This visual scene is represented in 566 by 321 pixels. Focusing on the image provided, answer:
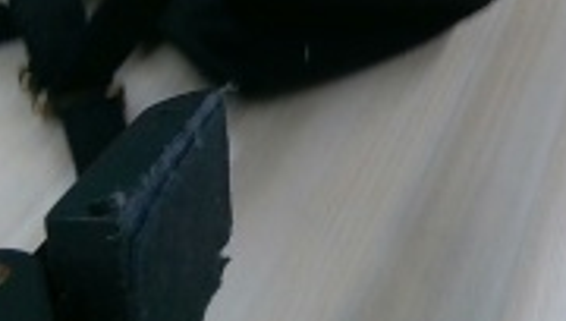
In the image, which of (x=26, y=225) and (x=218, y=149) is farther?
(x=26, y=225)

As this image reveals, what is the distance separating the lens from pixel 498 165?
20.1 centimetres

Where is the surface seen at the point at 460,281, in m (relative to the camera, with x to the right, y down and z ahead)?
(0.048, 0.033, 0.184)

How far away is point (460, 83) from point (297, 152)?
5.8cm

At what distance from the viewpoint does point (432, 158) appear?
0.202 metres

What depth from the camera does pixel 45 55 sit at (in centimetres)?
21.5

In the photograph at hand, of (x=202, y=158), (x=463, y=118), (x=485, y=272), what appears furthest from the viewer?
(x=463, y=118)

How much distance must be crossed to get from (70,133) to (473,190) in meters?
0.117

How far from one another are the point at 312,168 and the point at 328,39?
0.139 ft

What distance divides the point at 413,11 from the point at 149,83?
8.5cm

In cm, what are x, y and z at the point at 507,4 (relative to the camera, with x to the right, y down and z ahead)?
(8.0, -5.5, 23.1)

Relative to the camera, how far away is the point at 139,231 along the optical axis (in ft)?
0.243

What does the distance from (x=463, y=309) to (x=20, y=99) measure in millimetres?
143

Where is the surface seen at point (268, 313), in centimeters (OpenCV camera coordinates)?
(-0.3, 3.9, 18.2)

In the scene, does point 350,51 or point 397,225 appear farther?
point 350,51

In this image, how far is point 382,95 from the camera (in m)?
0.214

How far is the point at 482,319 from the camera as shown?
179 mm

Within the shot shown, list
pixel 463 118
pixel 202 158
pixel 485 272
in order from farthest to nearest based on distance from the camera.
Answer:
pixel 463 118 > pixel 485 272 > pixel 202 158

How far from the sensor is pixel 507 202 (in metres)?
0.194

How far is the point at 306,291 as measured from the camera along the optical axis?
0.605 ft

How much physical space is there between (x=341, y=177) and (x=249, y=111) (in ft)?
0.116

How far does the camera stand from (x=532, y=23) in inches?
8.93
